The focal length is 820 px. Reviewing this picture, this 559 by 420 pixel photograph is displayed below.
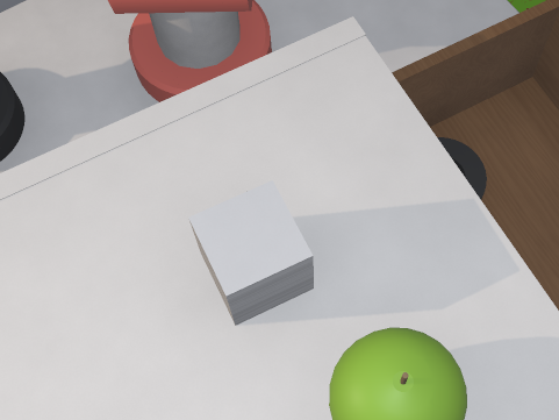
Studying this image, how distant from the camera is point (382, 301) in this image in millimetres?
405

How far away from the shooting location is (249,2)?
0.652 m

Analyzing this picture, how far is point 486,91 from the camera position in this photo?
0.577m

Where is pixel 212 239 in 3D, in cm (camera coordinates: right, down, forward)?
(-3.1, 1.3, 37.7)

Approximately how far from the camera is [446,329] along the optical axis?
1.303 ft

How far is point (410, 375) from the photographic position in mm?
333

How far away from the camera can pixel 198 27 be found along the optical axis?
0.685 m

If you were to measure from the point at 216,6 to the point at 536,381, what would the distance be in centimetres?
39.3

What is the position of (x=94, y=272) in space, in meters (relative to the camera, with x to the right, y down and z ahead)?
(-0.093, 0.032, 0.419)

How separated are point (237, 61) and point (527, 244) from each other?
1.058ft

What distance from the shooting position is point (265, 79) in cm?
46.4

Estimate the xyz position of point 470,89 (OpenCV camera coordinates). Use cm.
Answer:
(13.1, -8.3, 56.0)

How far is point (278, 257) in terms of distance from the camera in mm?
371

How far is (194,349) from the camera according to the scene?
1.310 ft

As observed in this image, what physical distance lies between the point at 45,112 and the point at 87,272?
0.383 m
